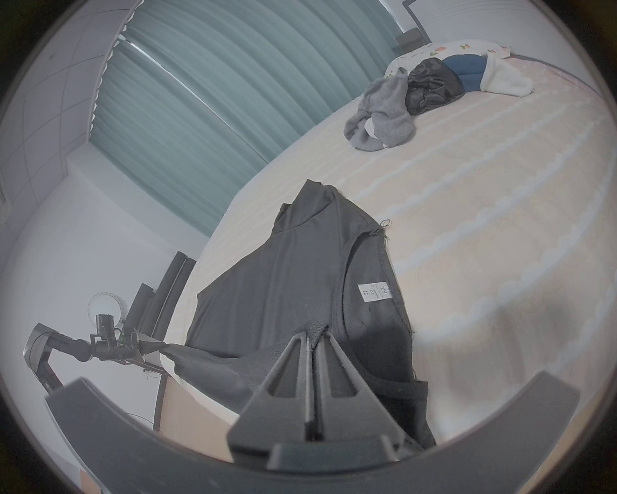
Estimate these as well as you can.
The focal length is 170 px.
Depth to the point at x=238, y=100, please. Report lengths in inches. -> It's about 45.0 in away.
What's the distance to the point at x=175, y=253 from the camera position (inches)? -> It's roughly 77.8 in from the lens.
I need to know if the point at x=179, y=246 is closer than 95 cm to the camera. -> No.
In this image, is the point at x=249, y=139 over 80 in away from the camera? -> No.
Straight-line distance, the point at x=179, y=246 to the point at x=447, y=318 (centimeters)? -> They're about 275.9 cm apart.
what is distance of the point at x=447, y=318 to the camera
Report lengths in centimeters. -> Its depth is about 10.9 cm.
